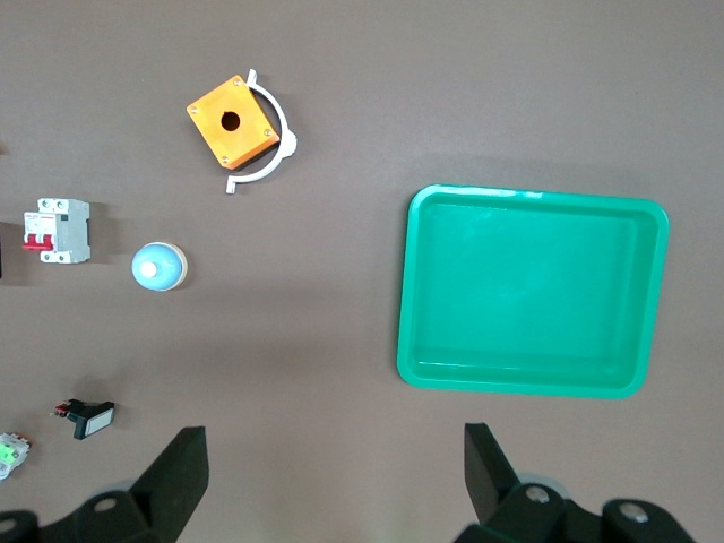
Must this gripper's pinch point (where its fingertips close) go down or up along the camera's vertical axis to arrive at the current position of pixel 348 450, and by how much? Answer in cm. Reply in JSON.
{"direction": "down", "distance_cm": 19.0}

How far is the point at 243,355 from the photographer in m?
0.593

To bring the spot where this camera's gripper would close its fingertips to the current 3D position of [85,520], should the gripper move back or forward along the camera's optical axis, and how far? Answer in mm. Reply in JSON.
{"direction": "back", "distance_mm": 66}

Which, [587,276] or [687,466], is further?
[687,466]

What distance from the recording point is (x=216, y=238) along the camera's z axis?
1.872ft

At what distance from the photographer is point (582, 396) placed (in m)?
0.575

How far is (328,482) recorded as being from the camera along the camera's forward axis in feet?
2.033

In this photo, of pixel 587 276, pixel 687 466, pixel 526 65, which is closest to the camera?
pixel 526 65

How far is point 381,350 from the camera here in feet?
1.945

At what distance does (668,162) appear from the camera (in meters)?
0.559

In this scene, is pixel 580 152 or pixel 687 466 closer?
pixel 580 152

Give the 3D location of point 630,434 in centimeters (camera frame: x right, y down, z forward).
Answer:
(37.5, 22.8, 61.1)

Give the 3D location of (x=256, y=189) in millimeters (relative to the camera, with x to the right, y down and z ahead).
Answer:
(-140, -108, 562)

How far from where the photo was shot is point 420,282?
577mm

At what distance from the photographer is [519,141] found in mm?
555

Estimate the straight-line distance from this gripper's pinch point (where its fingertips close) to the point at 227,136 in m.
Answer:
0.417

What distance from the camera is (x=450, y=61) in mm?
540

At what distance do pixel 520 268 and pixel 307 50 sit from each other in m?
0.388

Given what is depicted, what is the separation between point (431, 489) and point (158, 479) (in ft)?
1.923

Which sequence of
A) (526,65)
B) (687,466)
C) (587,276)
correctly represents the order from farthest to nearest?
(687,466)
(587,276)
(526,65)

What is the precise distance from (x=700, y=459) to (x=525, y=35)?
630mm

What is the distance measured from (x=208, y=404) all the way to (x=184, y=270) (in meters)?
0.189

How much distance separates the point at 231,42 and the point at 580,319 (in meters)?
0.574

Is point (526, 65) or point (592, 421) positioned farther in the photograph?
point (592, 421)

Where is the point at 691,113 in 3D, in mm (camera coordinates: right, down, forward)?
(415, -203, 550)

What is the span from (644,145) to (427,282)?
0.328 meters

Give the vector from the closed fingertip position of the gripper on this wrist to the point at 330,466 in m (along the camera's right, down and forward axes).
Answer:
(-0.037, 0.214, 0.452)
